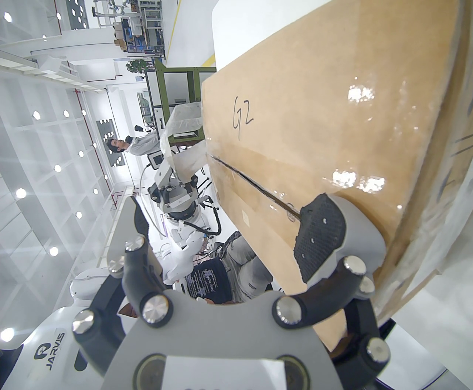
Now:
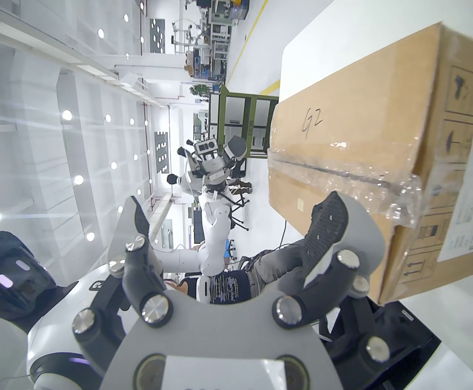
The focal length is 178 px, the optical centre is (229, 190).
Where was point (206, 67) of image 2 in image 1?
[139, 39]
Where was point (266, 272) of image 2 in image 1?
[239, 254]
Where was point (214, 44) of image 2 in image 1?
[144, 11]
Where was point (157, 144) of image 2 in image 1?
[103, 135]
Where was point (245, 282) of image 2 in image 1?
[221, 270]
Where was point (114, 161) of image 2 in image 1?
[57, 164]
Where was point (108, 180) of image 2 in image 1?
[55, 185]
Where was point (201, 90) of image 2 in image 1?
[140, 66]
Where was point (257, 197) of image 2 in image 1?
hidden
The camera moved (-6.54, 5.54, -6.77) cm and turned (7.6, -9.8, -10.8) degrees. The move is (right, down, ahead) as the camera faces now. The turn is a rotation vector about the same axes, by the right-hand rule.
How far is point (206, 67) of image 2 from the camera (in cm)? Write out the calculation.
Match in image 1: (139, 39)
Lens distortion: too large to triangulate
Depth ≈ 575.0 cm
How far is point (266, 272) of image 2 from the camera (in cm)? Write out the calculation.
Match in image 1: (239, 254)
Lens distortion: small
With the camera's turn undone = (239, 254) rotated by (-7.6, 9.8, 10.8) degrees = (256, 287)
Shift in y = 287 - 272 = 15 px
Pixels from centre = 287 - 190 = 97 px
Depth = (focal length * move down - pixels from centre * move ahead) / shift = (178 * 5.54 - 97 * (-6.77)) / 15 = (986.12 - (-656.69)) / 15 = 1642.81 / 15 = 109.5 cm
